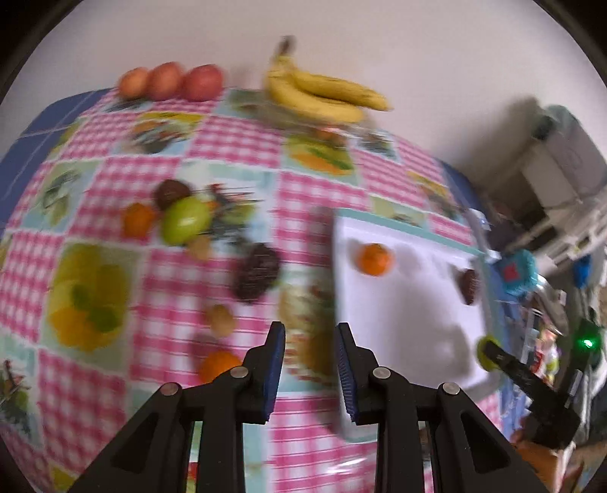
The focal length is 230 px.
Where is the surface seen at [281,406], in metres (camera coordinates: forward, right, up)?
(0.174, -0.022, -0.120)

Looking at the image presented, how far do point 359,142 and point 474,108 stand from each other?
1.130 feet

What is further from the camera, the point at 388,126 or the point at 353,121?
the point at 388,126

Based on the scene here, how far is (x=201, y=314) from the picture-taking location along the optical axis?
0.605 feet

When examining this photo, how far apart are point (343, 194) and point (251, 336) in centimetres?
20.9

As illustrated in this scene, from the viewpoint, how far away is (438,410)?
58mm

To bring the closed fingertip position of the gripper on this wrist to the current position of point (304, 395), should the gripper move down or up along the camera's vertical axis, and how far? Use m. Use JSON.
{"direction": "down", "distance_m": 0.080}

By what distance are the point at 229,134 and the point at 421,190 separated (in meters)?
0.34

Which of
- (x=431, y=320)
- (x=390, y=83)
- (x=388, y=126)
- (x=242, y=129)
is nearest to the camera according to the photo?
(x=431, y=320)

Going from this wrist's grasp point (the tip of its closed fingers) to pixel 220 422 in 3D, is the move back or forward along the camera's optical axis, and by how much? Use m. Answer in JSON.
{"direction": "back", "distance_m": 0.079}

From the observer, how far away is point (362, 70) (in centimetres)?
33.1

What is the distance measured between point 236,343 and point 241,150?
237 millimetres

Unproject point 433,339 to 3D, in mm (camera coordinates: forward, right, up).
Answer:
(251, 158, -91)

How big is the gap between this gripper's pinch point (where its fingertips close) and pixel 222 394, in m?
0.07

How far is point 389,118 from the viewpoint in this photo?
16.80 inches

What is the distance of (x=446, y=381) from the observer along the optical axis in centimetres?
23.2

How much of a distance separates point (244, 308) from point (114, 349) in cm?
13.1

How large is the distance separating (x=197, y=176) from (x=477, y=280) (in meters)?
0.41

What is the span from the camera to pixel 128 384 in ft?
0.44

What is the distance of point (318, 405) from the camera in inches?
7.23

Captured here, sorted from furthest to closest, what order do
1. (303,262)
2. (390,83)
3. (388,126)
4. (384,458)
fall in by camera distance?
1. (388,126)
2. (390,83)
3. (303,262)
4. (384,458)

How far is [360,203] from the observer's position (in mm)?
298

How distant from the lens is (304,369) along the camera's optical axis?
7.65 inches

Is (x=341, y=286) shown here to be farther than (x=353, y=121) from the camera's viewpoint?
No

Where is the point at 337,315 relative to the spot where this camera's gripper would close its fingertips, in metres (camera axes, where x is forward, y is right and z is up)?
(0.069, 0.027, -0.008)

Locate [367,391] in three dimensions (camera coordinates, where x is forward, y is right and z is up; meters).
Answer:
(0.071, 0.021, -0.043)

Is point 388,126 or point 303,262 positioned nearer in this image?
point 303,262
